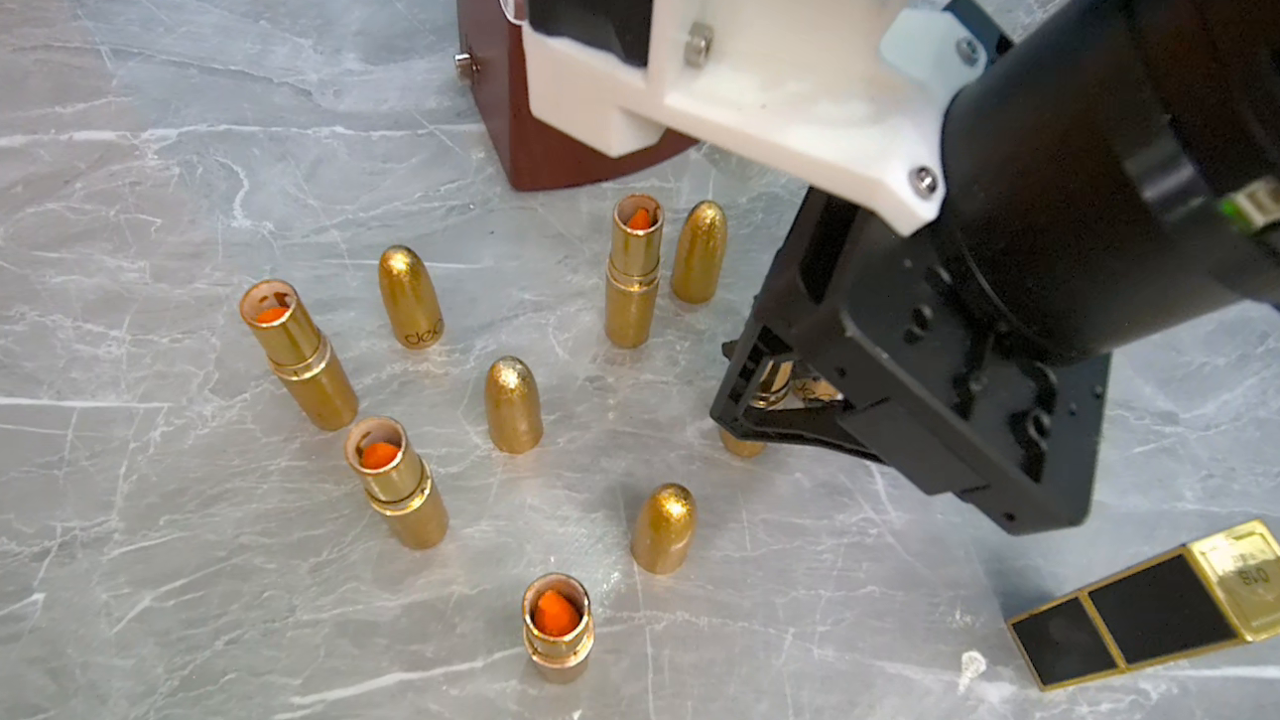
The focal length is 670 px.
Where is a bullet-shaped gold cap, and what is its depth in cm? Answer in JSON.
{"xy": [412, 304], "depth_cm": 24.0}
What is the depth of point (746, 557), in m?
0.228
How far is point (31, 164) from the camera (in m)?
0.292
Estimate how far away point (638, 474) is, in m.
0.239
